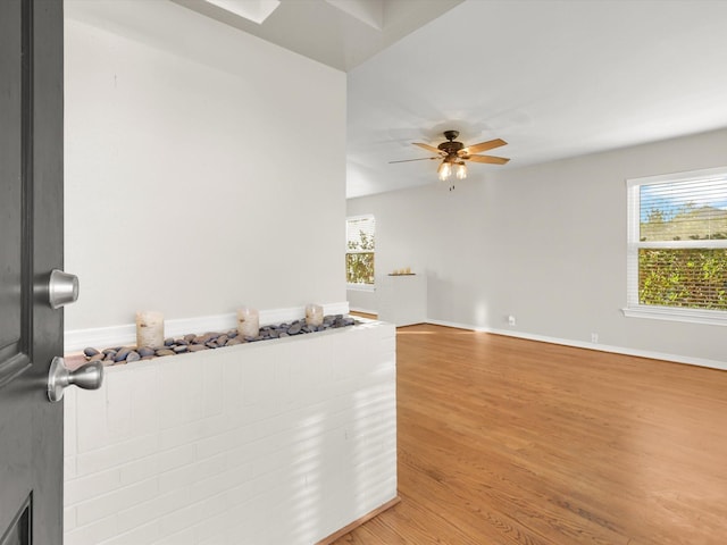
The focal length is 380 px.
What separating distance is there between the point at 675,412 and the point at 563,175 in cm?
325

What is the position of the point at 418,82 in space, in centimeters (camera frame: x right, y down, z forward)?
(43, -149, 300)

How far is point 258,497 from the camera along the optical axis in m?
1.48

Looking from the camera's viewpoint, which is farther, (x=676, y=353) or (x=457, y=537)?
(x=676, y=353)

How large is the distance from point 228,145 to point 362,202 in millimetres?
6394

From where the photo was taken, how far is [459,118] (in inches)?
146

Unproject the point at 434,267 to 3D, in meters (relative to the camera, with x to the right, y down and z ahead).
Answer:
(1.27, -0.09, 6.85)

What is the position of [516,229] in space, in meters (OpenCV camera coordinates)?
(2.27, -0.63, 5.69)

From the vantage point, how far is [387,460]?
6.26 ft

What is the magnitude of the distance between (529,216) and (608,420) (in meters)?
3.36

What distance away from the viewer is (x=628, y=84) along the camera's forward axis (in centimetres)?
299

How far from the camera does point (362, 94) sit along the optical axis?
3.24 m

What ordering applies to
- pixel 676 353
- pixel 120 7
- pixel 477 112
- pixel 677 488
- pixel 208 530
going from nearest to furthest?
pixel 208 530, pixel 120 7, pixel 677 488, pixel 477 112, pixel 676 353

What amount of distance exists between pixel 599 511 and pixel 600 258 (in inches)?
150

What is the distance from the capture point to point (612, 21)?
221cm

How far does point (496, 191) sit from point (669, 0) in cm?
387

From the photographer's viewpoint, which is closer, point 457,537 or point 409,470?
point 457,537

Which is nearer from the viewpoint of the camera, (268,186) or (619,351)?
(268,186)

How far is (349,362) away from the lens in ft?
5.89

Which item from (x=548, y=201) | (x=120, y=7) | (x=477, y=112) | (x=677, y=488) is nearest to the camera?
(x=120, y=7)

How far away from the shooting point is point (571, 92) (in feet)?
10.3

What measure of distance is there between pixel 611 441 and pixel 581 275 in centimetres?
300

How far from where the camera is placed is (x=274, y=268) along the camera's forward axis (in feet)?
6.90
